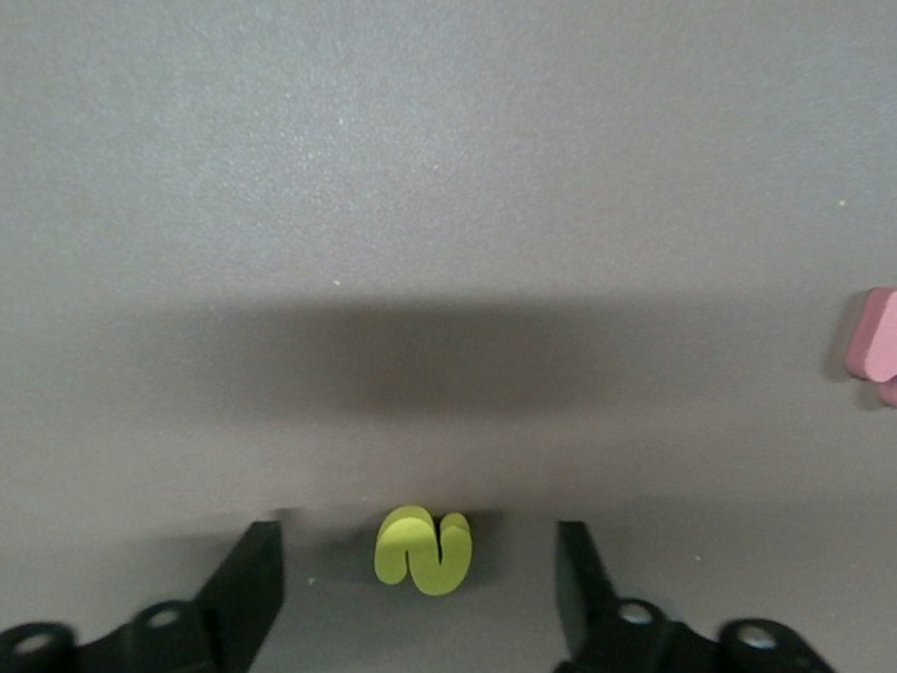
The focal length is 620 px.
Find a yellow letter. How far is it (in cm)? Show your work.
Location: (408, 543)
Edge pixels: (376, 542), (470, 558)
Span in the image = sqrt((470 - 376)^2 + (558 - 542)^2) = 95 px
Real span: about 2.4 cm
Distance = focal length * real span / span in the image = 620 * 2.4 / 95 = 15.7 cm
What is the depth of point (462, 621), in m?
0.168
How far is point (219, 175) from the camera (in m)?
0.147
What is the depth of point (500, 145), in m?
0.152
